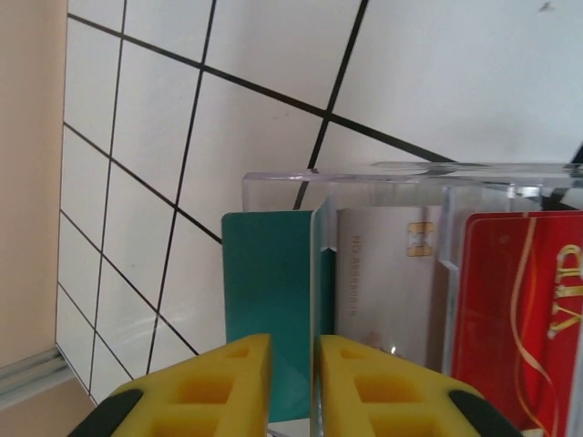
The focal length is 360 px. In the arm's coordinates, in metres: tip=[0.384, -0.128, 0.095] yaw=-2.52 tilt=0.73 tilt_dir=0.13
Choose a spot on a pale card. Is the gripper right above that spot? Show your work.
Pale card: pixel (387, 282)
Going straight down, the gripper lands at: (351, 315)
Error right in the image ≈ 0.010 m
Error up in the image ≈ 0.012 m
Image right, in the arm's axes = (cos(yaw), sin(yaw)) = (cos(-2.52), sin(-2.52)) = (-0.813, -0.582)
Image up, in the arm's axes = (-sin(yaw), cos(yaw)) = (0.582, -0.813)
Move = error right · image right + error up · image up = 0.010 · (-0.813, -0.582) + 0.012 · (0.582, -0.813) = (-0.001, -0.016) m
Goal = tip + move = (0.384, -0.128) + (-0.001, -0.016) = (0.383, -0.144) m
Distance to move = √((-0.001)² + (-0.016)²) = 0.016 m
Lined up (within 0.02 m)? 0.016 < 0.02, so yes
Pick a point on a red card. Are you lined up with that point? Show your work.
Red card: pixel (519, 300)
Going straight down, the gripper lands at: (351, 315)
Error right in the image ≈ 0.045 m
Error up in the image ≈ 0.011 m
Image right, in the arm's axes = (cos(yaw), sin(yaw)) = (cos(-2.52), sin(-2.52)) = (-0.813, -0.582)
Image up, in the arm's axes = (-sin(yaw), cos(yaw)) = (0.582, -0.813)
Move = error right · image right + error up · image up = 0.045 · (-0.813, -0.582) + 0.011 · (0.582, -0.813) = (-0.030, -0.035) m
Goal = tip + move = (0.384, -0.128) + (-0.030, -0.035) = (0.354, -0.163) m
Distance to move = √((-0.030)² + (-0.035)²) = 0.046 m
Lined up (within 0.02 m)? 0.046 ≥ 0.02, so no
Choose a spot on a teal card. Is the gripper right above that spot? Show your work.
Teal card: pixel (269, 300)
Going straight down, the gripper lands at: (351, 315)
Error right in the image ≈ -0.023 m
Error up in the image ≈ 0.003 m
Image right, in the arm's axes = (cos(yaw), sin(yaw)) = (cos(-2.52), sin(-2.52)) = (-0.813, -0.582)
Image up, in the arm's axes = (-sin(yaw), cos(yaw)) = (0.582, -0.813)
Move = error right · image right + error up · image up = -0.023 · (-0.813, -0.582) + 0.003 · (0.582, -0.813) = (0.020, 0.011) m
Goal = tip + move = (0.384, -0.128) + (0.020, 0.011) = (0.404, -0.117) m
Distance to move = √(0.020² + 0.011²) = 0.023 m
Lined up (within 0.02 m)? 0.023 ≥ 0.02, so no
